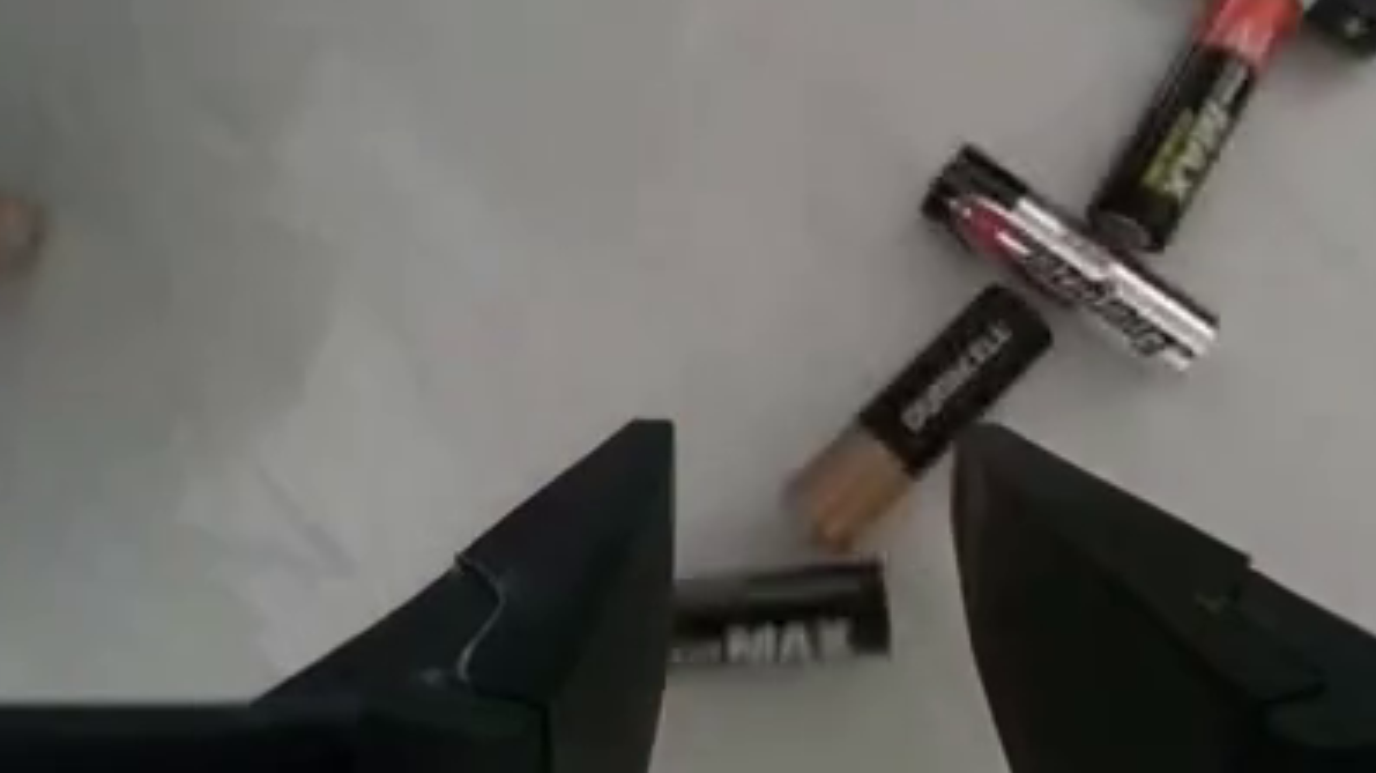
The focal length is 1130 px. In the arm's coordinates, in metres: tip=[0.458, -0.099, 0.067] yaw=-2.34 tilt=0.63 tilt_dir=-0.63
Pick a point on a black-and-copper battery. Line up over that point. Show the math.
Black-and-copper battery: pixel (788, 618)
Going straight down, the gripper lands at: (816, 498)
Gap right in the image ≈ -0.004 m
Gap up in the image ≈ -0.018 m
Image right, in the arm's axes = (cos(yaw), sin(yaw)) = (cos(-2.34), sin(-2.34)) = (-0.696, -0.718)
Image up, in the arm's axes = (-sin(yaw), cos(yaw)) = (0.718, -0.696)
Move = gap right × image right + gap up × image up = -0.004 × (-0.696, -0.718) + (-0.018) × (0.718, -0.696) = (-0.010, 0.015) m
Target = tip + move = (0.458, -0.099) + (-0.010, 0.015) = (0.448, -0.084) m
Distance to move = √((-0.010)² + 0.015²) = 0.018 m
Lined up already (within 0.02 m)? 0.018 < 0.02, so yes
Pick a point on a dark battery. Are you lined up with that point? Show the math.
Dark battery: pixel (1183, 133)
Going straight down, the gripper lands at: (816, 498)
Gap right in the image ≈ 0.060 m
Gap up in the image ≈ 0.057 m
Image right, in the arm's axes = (cos(yaw), sin(yaw)) = (cos(-2.34), sin(-2.34)) = (-0.696, -0.718)
Image up, in the arm's axes = (-sin(yaw), cos(yaw)) = (0.718, -0.696)
Move = gap right × image right + gap up × image up = 0.060 × (-0.696, -0.718) + 0.057 × (0.718, -0.696) = (-0.001, -0.083) m
Target = tip + move = (0.458, -0.099) + (-0.001, -0.083) = (0.457, -0.182) m
Distance to move = √((-0.001)² + (-0.083)²) = 0.083 m
Lined up (within 0.02 m)? 0.083 ≥ 0.02, so no
